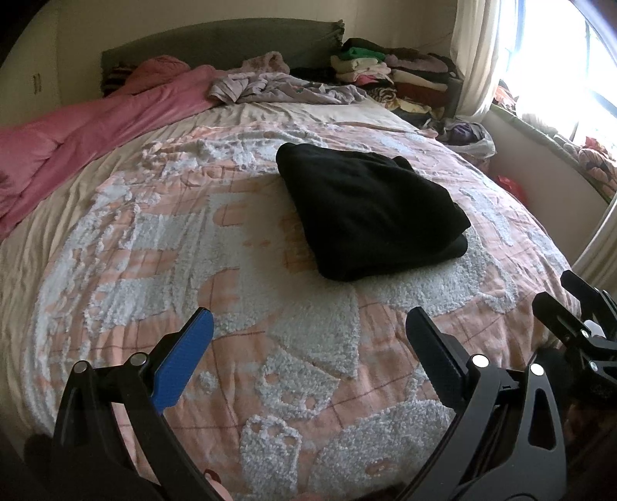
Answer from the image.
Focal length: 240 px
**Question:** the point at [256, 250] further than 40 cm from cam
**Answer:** Nope.

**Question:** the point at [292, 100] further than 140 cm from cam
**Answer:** Nope.

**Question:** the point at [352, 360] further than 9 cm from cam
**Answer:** Yep.

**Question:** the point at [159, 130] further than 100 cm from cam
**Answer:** Nope.

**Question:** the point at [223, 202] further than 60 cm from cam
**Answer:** Nope.

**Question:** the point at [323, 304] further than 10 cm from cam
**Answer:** Yep.

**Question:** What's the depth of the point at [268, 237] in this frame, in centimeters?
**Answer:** ~27.2 cm.

